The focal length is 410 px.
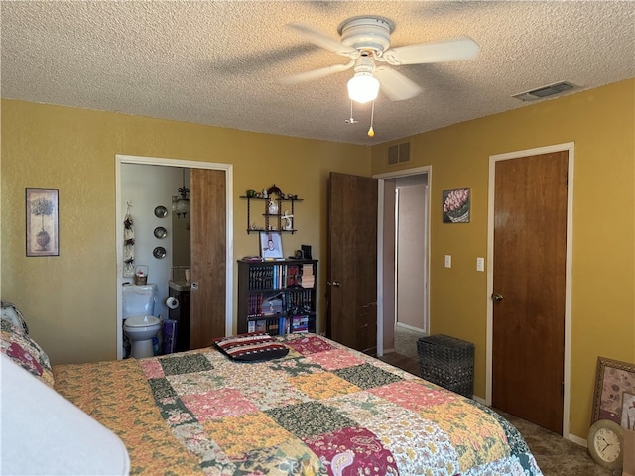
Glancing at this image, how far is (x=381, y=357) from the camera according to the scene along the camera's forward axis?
4770 mm

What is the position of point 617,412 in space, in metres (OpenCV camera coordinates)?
(1.93, 1.12, 2.66)

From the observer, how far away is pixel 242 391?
76.7 inches

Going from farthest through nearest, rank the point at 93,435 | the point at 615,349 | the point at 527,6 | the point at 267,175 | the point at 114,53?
1. the point at 267,175
2. the point at 615,349
3. the point at 114,53
4. the point at 527,6
5. the point at 93,435

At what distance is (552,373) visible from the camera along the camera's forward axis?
3.07 meters

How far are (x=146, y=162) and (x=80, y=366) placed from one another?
1964mm

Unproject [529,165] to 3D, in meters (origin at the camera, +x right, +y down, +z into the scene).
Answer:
(1.64, -0.57, 3.21)

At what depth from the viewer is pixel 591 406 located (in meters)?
2.81

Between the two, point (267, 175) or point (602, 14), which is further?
point (267, 175)

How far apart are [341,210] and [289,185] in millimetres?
612

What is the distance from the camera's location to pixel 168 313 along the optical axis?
5066 mm

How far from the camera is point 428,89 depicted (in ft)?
9.48

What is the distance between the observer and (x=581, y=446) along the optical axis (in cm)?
284

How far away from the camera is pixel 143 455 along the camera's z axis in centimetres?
137

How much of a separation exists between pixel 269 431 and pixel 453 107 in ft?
9.19

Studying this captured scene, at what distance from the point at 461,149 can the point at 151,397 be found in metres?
3.20

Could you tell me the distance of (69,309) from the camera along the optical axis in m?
3.37

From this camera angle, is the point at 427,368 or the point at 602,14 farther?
the point at 427,368

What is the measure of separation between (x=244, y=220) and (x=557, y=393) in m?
3.01

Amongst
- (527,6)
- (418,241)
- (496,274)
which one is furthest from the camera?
(418,241)

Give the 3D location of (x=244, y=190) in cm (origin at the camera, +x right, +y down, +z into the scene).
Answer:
(-72, -47, 409)

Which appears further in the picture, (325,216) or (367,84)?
(325,216)

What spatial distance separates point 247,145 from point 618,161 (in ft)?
9.96
